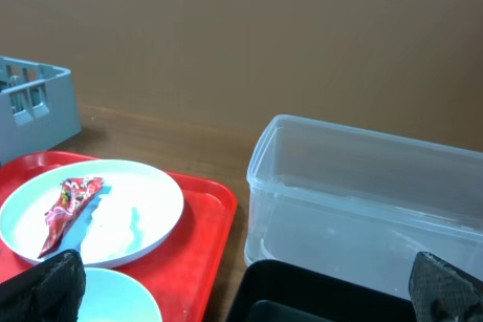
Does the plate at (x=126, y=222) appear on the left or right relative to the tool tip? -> Left
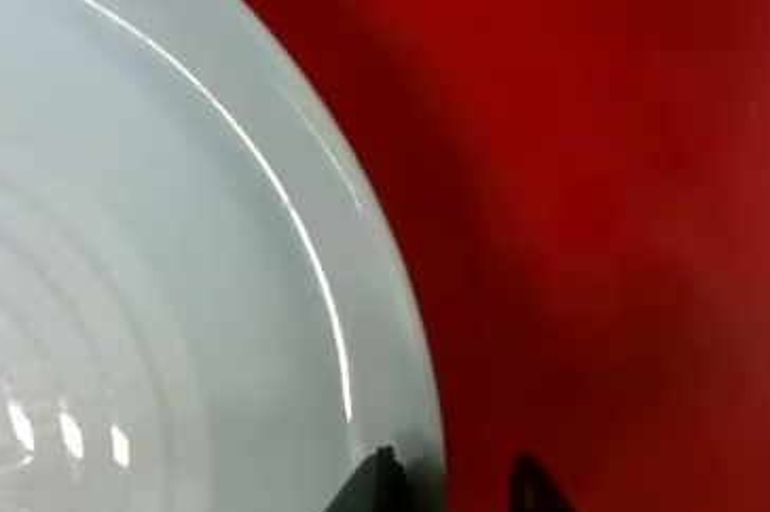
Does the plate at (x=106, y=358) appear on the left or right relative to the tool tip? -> Left
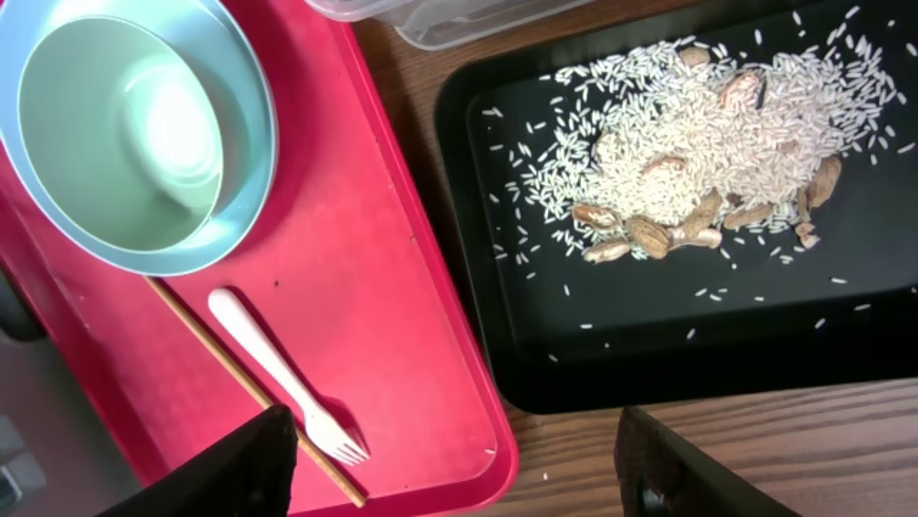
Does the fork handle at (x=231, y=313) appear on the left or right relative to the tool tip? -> Left
